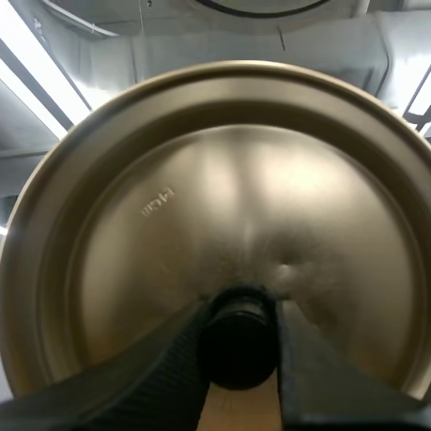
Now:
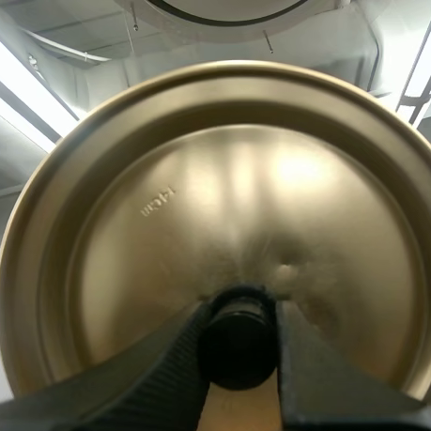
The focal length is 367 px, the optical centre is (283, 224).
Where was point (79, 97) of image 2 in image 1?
[81, 68]
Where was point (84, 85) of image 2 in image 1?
[87, 57]
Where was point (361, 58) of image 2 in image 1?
[371, 69]
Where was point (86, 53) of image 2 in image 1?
[94, 25]
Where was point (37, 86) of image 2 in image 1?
[38, 50]
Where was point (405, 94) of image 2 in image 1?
[408, 111]
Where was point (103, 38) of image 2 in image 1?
[114, 12]
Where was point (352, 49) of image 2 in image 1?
[363, 59]
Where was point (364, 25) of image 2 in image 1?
[378, 37]
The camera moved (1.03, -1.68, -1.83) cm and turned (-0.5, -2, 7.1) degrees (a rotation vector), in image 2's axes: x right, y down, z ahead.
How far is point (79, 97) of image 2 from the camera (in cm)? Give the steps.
In image 1: (81, 68)
Lens distortion: small
Corrected for the turn = (81, 68) rotated by (0.5, 2, -7.1) degrees = (79, 92)
Disparity in y = 92 - 97 = -5 px, too small to triangulate
Depth by eye ≈ 191.8 cm
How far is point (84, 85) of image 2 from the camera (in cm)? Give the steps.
In image 1: (87, 57)
Lens distortion: small
Corrected for the turn = (87, 57) rotated by (0.5, 2, -7.1) degrees = (84, 81)
Disparity in y = 81 - 85 = -4 px, too small to triangulate
Depth by eye ≈ 197.3 cm
